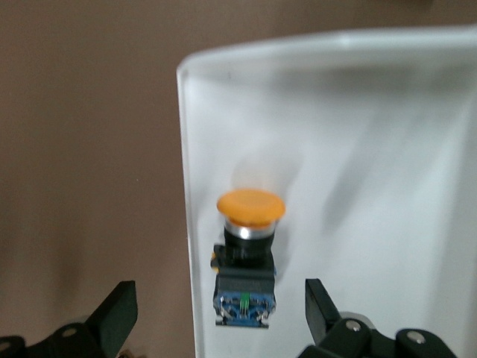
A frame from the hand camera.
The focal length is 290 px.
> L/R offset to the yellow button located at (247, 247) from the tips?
Right: 15 millimetres.
